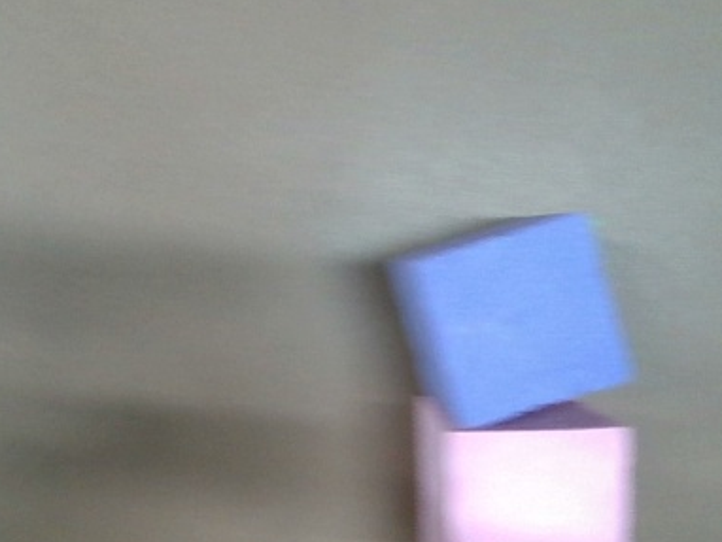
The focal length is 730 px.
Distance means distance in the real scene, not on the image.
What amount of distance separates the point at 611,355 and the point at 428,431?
3.17 inches

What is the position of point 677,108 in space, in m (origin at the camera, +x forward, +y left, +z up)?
(0.298, -0.123, 0.063)

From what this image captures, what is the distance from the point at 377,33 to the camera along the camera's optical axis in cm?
28.7

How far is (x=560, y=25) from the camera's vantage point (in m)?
0.293

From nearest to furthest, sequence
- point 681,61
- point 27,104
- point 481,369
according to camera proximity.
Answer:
point 481,369
point 27,104
point 681,61

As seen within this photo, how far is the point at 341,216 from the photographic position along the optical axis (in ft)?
0.950

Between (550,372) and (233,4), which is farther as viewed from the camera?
(233,4)

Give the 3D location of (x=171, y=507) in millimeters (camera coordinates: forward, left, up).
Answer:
(289, 77, -96)

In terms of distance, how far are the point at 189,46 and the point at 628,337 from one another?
0.684 ft

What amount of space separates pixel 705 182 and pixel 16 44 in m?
0.276

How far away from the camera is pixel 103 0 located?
0.277 meters

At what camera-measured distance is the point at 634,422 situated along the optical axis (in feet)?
0.999

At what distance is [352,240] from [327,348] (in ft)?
0.144

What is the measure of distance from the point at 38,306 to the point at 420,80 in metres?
0.175

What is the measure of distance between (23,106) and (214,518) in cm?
18.0

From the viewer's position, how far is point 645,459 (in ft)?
1.003

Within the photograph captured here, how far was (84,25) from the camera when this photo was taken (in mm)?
277

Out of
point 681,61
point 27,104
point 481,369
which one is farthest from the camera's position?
point 681,61

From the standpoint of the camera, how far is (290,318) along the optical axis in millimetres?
290

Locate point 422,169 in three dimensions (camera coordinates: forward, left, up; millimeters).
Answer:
(291, -24, 40)

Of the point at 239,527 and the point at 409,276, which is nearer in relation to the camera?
the point at 409,276

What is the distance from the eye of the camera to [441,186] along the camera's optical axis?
0.960ft
